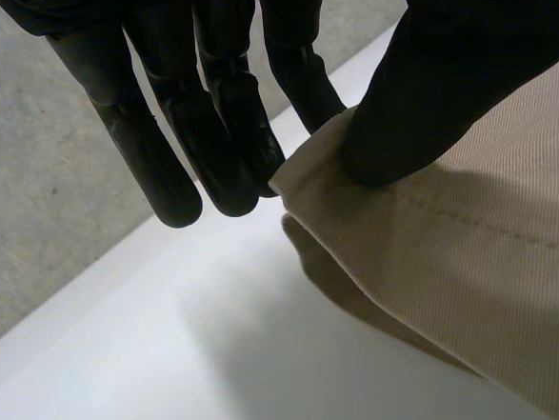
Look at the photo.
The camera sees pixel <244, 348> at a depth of 0.271 m.
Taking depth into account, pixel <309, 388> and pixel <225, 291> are 0.159 m apart.
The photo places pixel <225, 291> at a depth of 0.354 m.
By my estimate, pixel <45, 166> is 0.535 m from the camera.
